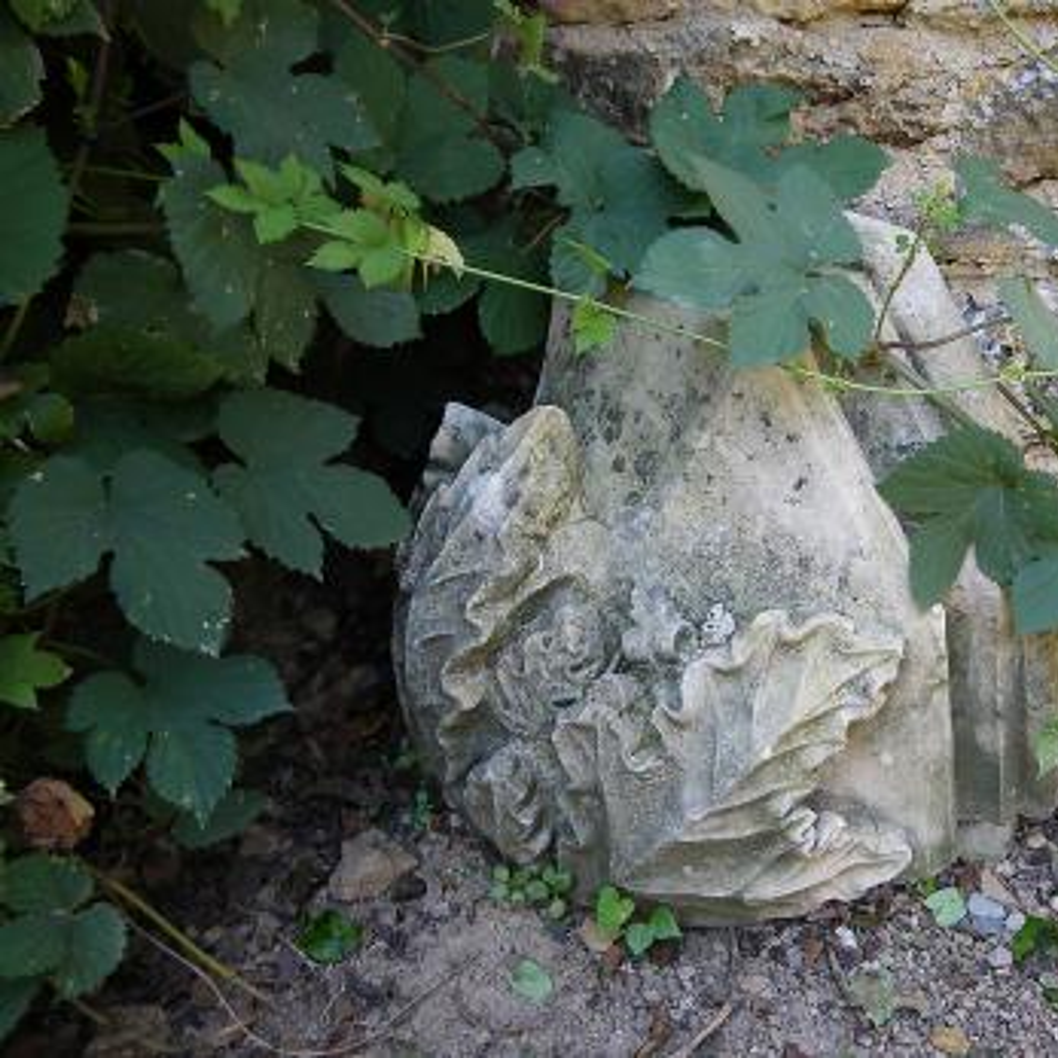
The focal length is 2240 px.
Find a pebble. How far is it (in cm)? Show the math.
Position in the image: (370, 867)
Opposite edges: (330, 888), (403, 849)
Size in pixels = sqrt((403 - 330)**2 + (888 - 849)**2) = 83 px
True size ~ 5.1 cm
Distance = focal length * true size / size in pixels = 2240 * 5.1 / 83 = 137.6 cm
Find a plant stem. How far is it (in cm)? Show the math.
Position in the image: (175, 934)
Opposite edges: (92, 870), (269, 1001)
Size in pixels = sqrt((269 - 92)**2 + (1001 - 870)**2) = 220 px
True size ~ 12.6 cm
Distance = focal length * true size / size in pixels = 2240 * 12.6 / 220 = 128.3 cm
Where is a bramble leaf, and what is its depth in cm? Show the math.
Position in the image: (175, 721)
Opposite edges: (71, 730), (285, 699)
Size in pixels = sqrt((285 - 71)**2 + (730 - 699)**2) = 216 px
True size ~ 11.7 cm
Distance = focal length * true size / size in pixels = 2240 * 11.7 / 216 = 121.3 cm
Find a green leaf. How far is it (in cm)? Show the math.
Position in the image: (754, 138)
Opposite edges: (650, 117), (885, 166)
Size in pixels = sqrt((885 - 650)**2 + (166 - 117)**2) = 240 px
True size ~ 14.1 cm
Distance = focal length * true size / size in pixels = 2240 * 14.1 / 240 = 131.6 cm
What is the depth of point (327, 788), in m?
1.415
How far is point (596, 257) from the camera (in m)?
1.263
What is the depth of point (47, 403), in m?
1.191
